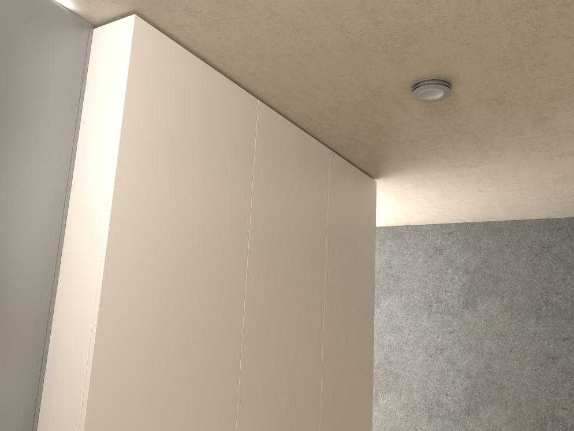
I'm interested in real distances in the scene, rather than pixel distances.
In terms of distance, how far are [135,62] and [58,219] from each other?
62cm

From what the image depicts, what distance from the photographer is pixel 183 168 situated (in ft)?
6.65

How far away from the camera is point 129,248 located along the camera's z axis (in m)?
1.76

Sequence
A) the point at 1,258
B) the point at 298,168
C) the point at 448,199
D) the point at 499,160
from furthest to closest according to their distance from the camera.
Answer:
the point at 448,199, the point at 499,160, the point at 298,168, the point at 1,258

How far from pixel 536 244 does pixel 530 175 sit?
5.09ft

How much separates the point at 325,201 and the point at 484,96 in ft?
3.58

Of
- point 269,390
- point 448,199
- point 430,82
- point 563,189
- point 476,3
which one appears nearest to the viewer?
point 476,3

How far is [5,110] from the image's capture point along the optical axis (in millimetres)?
1591

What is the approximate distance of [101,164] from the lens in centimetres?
178

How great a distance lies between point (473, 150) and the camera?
10.2 ft

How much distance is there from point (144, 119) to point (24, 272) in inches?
26.0

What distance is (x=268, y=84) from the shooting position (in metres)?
2.39

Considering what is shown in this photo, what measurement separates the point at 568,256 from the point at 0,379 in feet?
15.3

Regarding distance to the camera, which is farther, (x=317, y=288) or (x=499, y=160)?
(x=499, y=160)

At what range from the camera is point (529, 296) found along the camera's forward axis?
480 cm

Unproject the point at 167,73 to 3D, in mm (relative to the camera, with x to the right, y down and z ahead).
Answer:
(-461, -548, 1979)

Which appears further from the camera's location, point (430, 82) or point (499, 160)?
point (499, 160)

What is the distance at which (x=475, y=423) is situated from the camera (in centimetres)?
482

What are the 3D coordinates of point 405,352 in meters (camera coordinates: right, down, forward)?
(1.22, 1.41, 5.28)

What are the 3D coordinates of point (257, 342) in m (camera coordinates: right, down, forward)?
(-0.14, 0.59, 2.39)

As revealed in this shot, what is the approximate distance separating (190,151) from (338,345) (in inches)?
64.9

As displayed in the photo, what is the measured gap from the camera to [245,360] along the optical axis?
230 centimetres
